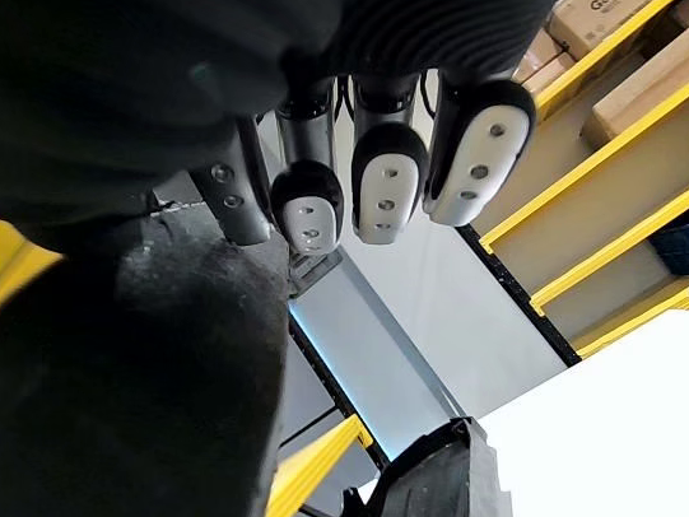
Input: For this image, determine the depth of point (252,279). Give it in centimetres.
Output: 11.9 cm
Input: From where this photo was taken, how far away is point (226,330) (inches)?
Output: 3.8 in
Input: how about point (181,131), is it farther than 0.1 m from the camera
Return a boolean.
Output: False
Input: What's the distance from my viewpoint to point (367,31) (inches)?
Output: 2.4 in
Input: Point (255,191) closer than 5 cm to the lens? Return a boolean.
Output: False
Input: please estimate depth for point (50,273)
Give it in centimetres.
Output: 8.9 cm
